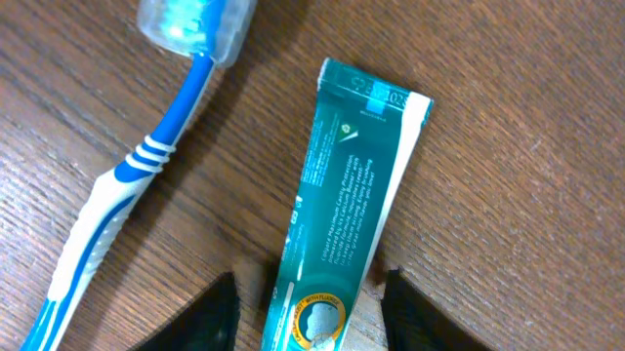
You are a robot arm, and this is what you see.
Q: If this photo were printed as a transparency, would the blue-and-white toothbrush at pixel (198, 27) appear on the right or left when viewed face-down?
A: right
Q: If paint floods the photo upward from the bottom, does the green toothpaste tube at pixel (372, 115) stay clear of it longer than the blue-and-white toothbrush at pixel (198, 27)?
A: no
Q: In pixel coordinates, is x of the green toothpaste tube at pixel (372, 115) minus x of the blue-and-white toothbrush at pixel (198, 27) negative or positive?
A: positive
